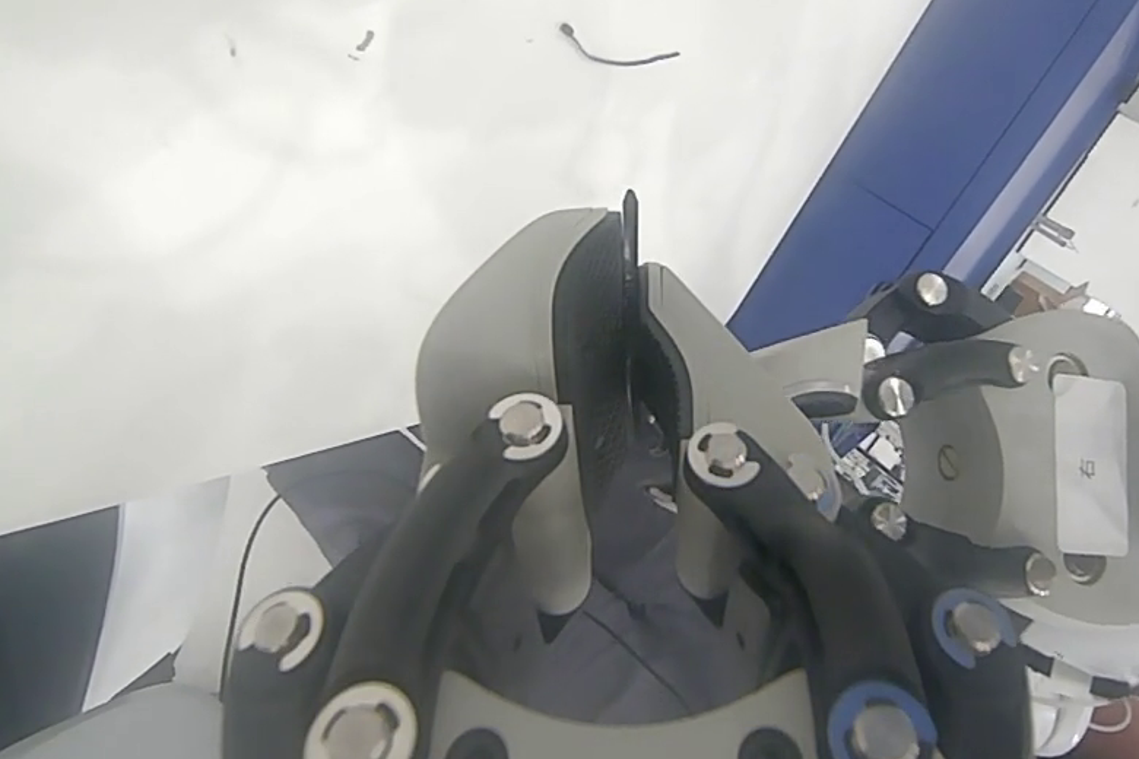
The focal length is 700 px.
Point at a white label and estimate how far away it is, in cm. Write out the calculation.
Pixel: (1091, 410)
Opposite edges: (1088, 376), (1092, 554)
Size in the image = sqrt((1092 - 1088)**2 + (554 - 376)**2) = 178 px
Actual size ~ 4.0 cm
Depth = focal length * actual size / size in the image = 700 * 4.0 / 178 = 15.7 cm
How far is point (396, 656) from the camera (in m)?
0.066
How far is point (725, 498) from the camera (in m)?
0.079
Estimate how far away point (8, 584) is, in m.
0.620
